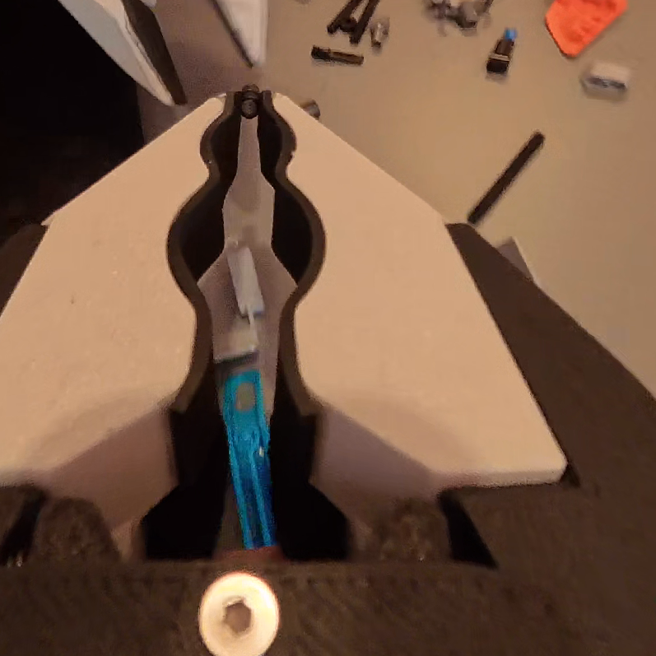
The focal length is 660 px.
<question>For this photo, is the point at (198, 547) or the point at (399, 93) closer to the camera?</question>
<answer>the point at (198, 547)</answer>
<question>What's the distance from my viewpoint to the point at (643, 176)? Round it.</question>
<answer>approximately 9 in</answer>
<question>Is the point at (411, 45) more in the foreground than the point at (331, 170)? Reply YES or NO.</question>
<answer>NO</answer>
<question>Find the real distance, not the image one, between the point at (331, 170) and the point at (198, 547). Round it.</question>
<answer>approximately 5 in</answer>
<question>Let me know the depth of the point at (652, 113). Round it.</question>
<answer>approximately 10 in</answer>
<question>distance from camera to the point at (636, 49)? Round it.</question>
<answer>approximately 10 in</answer>
